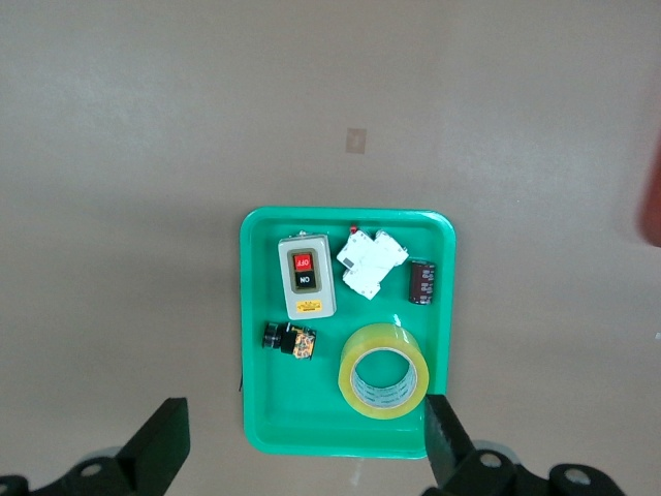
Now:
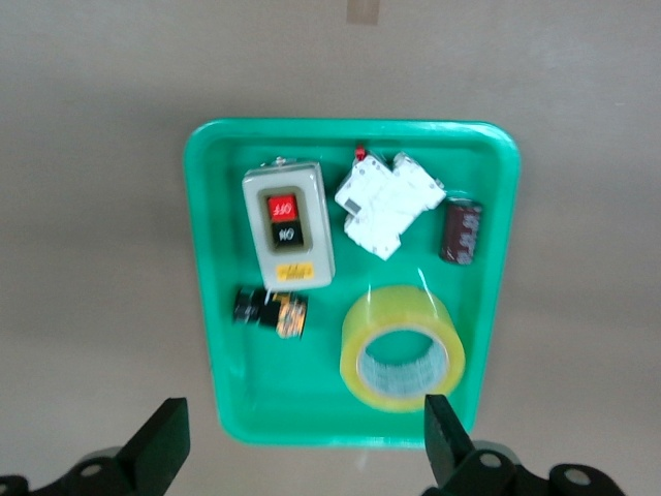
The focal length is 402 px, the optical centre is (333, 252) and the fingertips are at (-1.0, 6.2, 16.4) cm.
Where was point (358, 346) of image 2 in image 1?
[352, 362]
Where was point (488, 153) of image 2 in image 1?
[435, 230]
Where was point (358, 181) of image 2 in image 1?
[352, 246]
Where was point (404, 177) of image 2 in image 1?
[381, 244]
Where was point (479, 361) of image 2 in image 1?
[441, 379]
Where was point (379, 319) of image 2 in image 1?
[366, 343]
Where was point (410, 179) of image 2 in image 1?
[385, 245]
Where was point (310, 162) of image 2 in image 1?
[321, 234]
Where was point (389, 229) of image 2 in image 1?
[373, 279]
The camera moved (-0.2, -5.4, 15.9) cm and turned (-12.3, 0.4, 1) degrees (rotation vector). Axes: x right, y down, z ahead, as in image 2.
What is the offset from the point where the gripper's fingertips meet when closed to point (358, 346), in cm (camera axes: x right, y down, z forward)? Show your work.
In image 1: (352, 362)
Lens distortion: small
Corrected for the turn = (352, 362) rotated by (12.3, -0.4, -1) degrees = (350, 273)
Parallax in y = 273 - 346 = -73 px
Pixels from centre = 273 - 252 = 21 px
Depth = (focal length * move down - pixels from centre * move ahead) / parallax = (402 * (-5.4) - 21 * 15.9) / (-73) = (-2170.8 - 333.9) / (-73) = -2504.7 / (-73) = 34.3 cm
Right of the camera = (x - centre x) * depth / focal length = (358 - 333) * 34.3 / 402 = 2.1 cm
Down from the camera = (y - centre y) * depth / focal length = (346 - 252) * 34.3 / 402 = 8.0 cm
Offset = (right, down, depth) - fingertips = (2.1, 8.0, 34.3) - (-1.0, 6.2, 16.4) = (3.1, 1.8, 17.9) cm
Between the fingers? no
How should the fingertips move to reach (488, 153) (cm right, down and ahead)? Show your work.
In image 1: (435, 230)
Lens distortion: small
Corrected for the turn = (435, 230) rotated by (12.3, -0.4, -1) degrees = (434, 139)
Parallax in x = 434 - 488 = -54 px
Pixels from centre = 434 - 333 = 101 px
Depth = (focal length * move right - pixels from centre * move ahead) / parallax = (402 * (-0.2) - 101 * 15.9) / (-54) = (-80.4 - 1605.9) / (-54) = -1686.3 / (-54) = 31.2 cm
Right of the camera = (x - centre x) * depth / focal length = (488 - 333) * 31.2 / 402 = 12.0 cm
Down from the camera = (y - centre y) * depth / focal length = (153 - 252) * 31.2 / 402 = -7.7 cm
Offset = (right, down, depth) - fingertips = (12.0, -7.7, 31.2) - (-1.0, 6.2, 16.4) = (13.0, -13.9, 14.8) cm
Between the fingers? no
